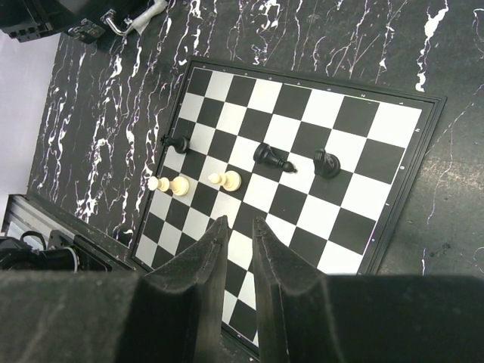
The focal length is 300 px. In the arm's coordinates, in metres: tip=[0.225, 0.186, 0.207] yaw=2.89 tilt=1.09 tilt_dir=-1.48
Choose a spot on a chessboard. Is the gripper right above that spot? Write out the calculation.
Chessboard: pixel (336, 221)
Where the gripper would land: (332, 223)
Offset right in the image ≈ 0.005 m
Offset up in the image ≈ 0.002 m
Image right, in the arm's axes = (cos(yaw), sin(yaw)) = (cos(2.89), sin(2.89)) = (-0.969, 0.249)
Image up, in the arm's axes = (-sin(yaw), cos(yaw)) = (-0.249, -0.969)
Move = offset right × image right + offset up × image up = 0.005 × (-0.969, 0.249) + 0.002 × (-0.249, -0.969) = (-0.005, -0.001) m
Target = tip + move = (0.225, 0.186) + (-0.005, -0.001) = (0.220, 0.185) m
Distance to move = √((-0.005)² + (-0.001)²) = 0.005 m
Lined up (within 0.02 m)? 0.005 < 0.02, so yes
